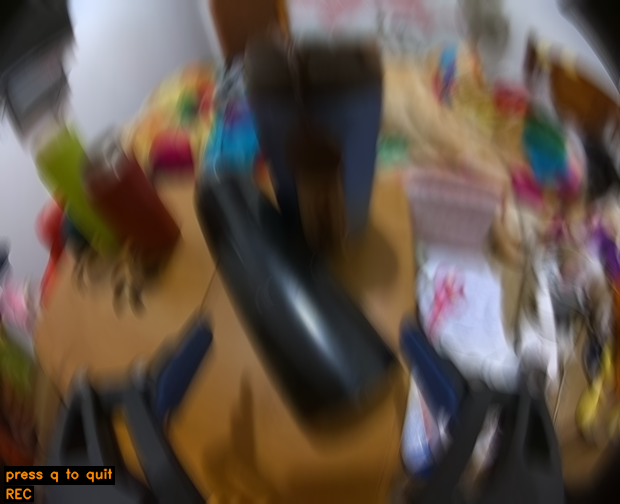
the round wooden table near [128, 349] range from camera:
16 centimeters.
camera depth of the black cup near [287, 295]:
11 centimeters.
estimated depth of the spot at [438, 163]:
39 centimeters.
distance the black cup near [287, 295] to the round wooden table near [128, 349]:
17 centimeters.
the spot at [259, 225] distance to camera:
14 centimeters.
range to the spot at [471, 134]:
40 centimeters.
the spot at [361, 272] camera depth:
18 centimeters.
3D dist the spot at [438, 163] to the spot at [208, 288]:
44 centimeters.
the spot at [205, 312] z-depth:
18 centimeters.
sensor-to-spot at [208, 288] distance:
19 centimeters.
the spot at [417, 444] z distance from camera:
20 centimeters.
